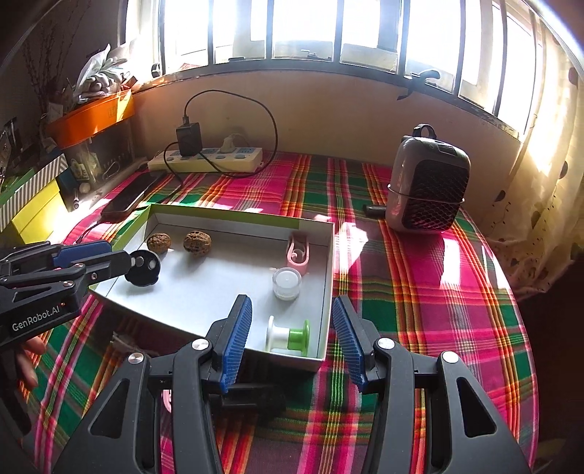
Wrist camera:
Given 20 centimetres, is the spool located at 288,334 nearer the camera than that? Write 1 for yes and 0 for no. 1
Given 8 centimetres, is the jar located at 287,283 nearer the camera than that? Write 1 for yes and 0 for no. 0
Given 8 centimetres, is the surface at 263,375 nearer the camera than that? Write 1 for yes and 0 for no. 0
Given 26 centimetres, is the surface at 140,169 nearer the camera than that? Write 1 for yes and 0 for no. 0
